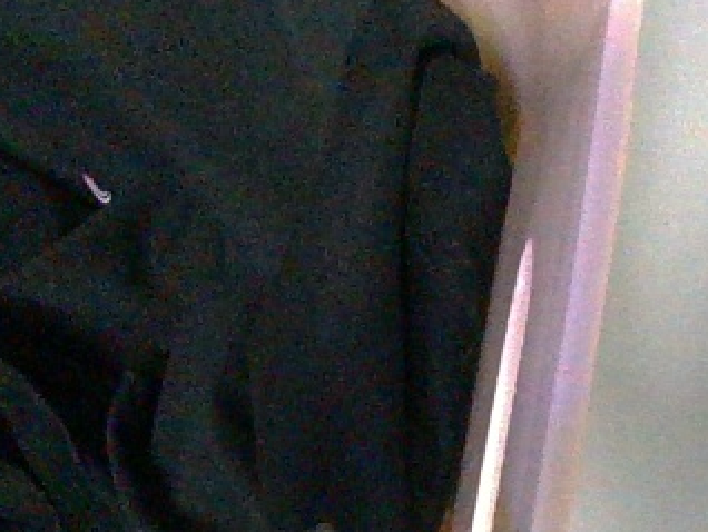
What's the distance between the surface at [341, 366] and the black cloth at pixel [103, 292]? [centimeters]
9 cm

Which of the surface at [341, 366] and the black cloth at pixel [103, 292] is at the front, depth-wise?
the surface at [341, 366]

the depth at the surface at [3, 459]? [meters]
0.24 m

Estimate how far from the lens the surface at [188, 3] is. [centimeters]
22 cm

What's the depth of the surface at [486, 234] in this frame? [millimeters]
186 mm

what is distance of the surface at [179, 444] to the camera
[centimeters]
23 cm

